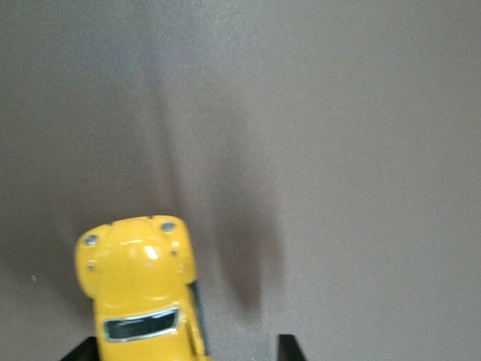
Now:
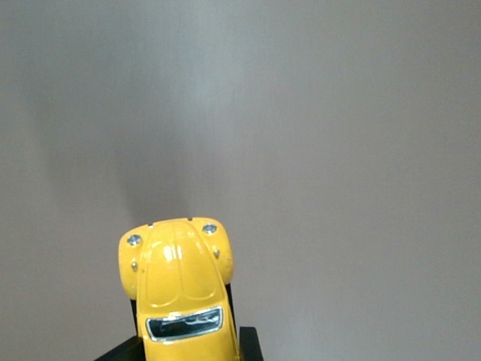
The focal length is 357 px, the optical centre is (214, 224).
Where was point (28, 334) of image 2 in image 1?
out of view
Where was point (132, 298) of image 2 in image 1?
moved
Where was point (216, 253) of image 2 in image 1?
moved
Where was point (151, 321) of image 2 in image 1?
moved
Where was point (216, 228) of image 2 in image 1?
moved
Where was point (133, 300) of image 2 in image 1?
moved
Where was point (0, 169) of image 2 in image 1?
out of view
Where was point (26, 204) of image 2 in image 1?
out of view
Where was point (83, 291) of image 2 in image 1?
out of view
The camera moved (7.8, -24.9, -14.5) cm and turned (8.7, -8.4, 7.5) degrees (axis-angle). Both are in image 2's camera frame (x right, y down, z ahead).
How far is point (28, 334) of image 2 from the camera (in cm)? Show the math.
Match in image 1: out of view, so can't triangulate
Depth ≈ 30.4 cm
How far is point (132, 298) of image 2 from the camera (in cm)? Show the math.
Match in image 1: it moved, so can't triangulate
Depth ≈ 14.7 cm
